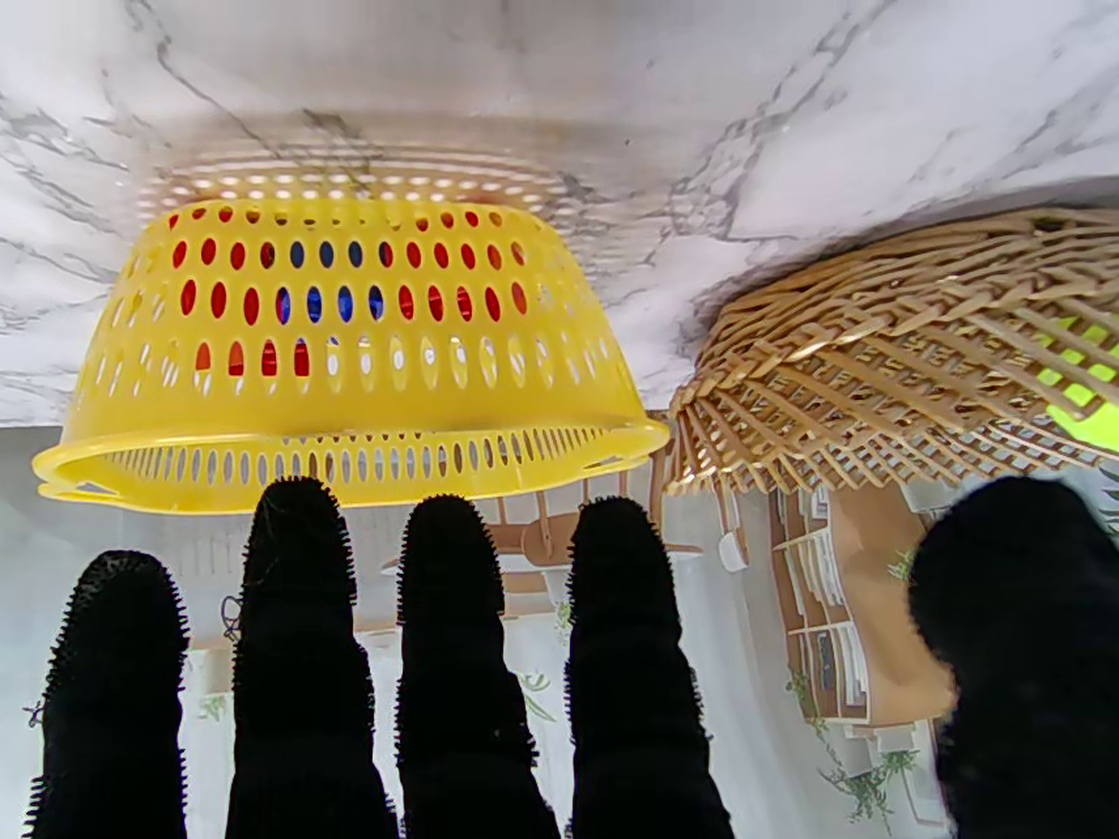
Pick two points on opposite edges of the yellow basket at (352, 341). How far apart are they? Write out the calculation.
Real size ≈ 12.7 cm
Edge pixels: (83, 363), (613, 339)
Apparent size = √((613 − 83)² + (363 − 339)²) = 531 px
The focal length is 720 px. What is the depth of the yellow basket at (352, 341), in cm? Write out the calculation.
Depth = focal length × real size / apparent size = 720 × 12.7 / 531 = 17.2 cm
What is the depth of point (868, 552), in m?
1.00
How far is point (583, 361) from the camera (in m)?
0.17
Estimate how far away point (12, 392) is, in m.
0.34
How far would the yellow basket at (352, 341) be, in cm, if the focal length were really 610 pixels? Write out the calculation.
Depth = focal length × real size / apparent size = 610 × 12.7 / 531 = 14.6 cm
